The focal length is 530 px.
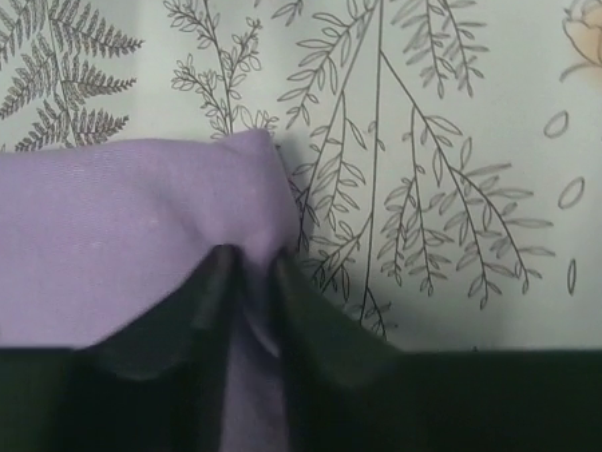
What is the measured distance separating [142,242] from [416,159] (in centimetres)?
8.5

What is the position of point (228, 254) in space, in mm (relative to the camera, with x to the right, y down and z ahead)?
(-19, 7, 135)

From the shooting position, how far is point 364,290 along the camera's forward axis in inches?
5.74

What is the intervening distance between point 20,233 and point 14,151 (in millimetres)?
38

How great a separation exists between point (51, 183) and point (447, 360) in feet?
0.545

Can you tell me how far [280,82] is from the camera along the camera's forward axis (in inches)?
5.72

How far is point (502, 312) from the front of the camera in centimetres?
13.2

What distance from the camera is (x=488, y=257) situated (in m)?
0.131

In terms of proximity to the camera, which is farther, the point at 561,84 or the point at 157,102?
the point at 157,102

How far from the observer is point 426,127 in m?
0.131

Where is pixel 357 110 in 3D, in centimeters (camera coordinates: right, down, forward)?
(1.5, -3.0, 13.8)

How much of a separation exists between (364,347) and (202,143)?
86 millimetres

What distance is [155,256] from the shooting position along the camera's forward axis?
0.159 metres

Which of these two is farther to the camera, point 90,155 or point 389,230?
point 90,155

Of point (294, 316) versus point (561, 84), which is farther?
point (561, 84)

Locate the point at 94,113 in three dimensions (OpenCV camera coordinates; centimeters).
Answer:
(-7.3, -4.0, 17.7)

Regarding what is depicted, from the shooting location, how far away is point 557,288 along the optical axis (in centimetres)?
12.6

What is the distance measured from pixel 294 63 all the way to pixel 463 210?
0.193 ft

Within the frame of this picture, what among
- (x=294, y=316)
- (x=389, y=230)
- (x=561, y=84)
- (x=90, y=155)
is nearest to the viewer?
(x=294, y=316)

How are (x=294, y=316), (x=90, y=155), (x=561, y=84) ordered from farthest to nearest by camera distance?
(x=90, y=155), (x=561, y=84), (x=294, y=316)

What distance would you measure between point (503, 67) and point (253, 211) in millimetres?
70

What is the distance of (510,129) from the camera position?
4.86 inches

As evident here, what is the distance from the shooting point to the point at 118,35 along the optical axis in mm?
167
